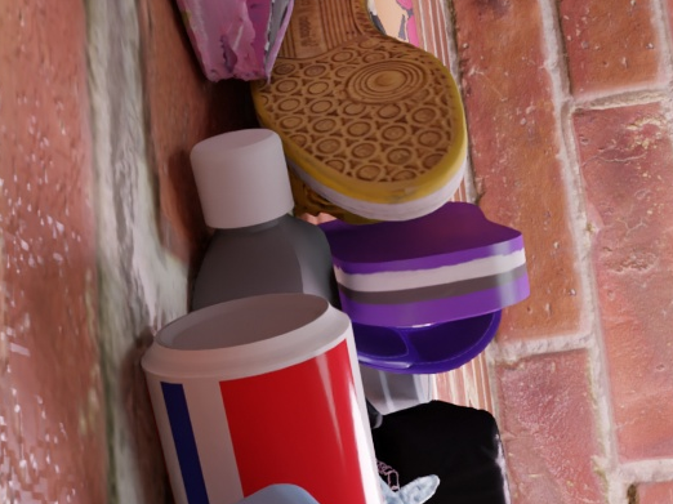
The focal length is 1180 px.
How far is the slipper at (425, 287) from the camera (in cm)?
62.6
